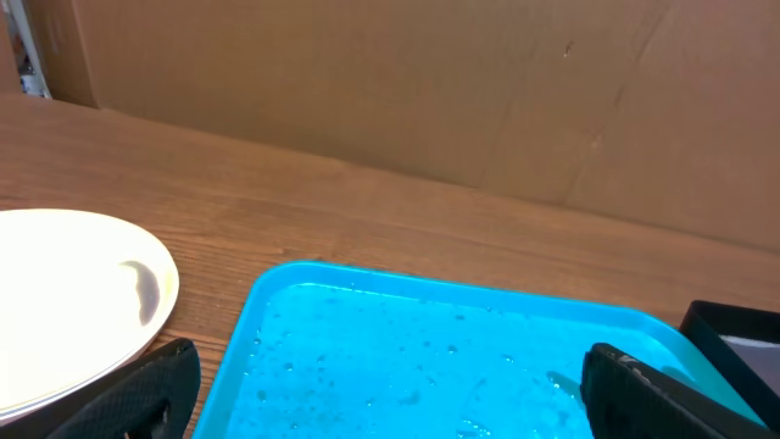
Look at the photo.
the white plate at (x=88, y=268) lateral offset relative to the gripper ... Left by 24 centimeters
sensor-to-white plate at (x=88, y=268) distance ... 31 centimeters
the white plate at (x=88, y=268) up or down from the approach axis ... Down
